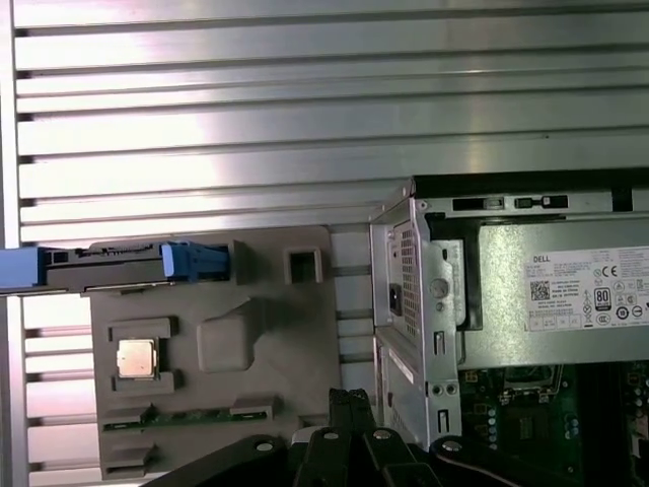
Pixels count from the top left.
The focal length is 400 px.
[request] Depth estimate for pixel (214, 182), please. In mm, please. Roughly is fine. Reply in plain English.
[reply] About 369 mm.
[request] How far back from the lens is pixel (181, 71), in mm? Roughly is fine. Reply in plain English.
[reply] 372 mm, roughly.
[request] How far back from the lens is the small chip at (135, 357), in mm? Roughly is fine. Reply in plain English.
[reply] Its depth is about 341 mm.
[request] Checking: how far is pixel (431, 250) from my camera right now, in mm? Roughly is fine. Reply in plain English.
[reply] I'd estimate 197 mm.
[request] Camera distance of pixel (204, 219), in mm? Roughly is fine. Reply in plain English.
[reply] 368 mm, roughly.
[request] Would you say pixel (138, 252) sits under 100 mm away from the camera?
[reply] No
